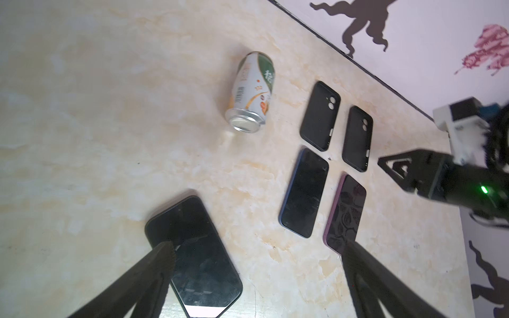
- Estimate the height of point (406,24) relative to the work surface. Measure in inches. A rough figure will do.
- Its height is 4in.
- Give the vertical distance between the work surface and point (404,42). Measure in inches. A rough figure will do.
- Its height is 3in.
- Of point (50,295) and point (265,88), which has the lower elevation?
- Point (50,295) is lower.
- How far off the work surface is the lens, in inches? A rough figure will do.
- The camera is at 11in.
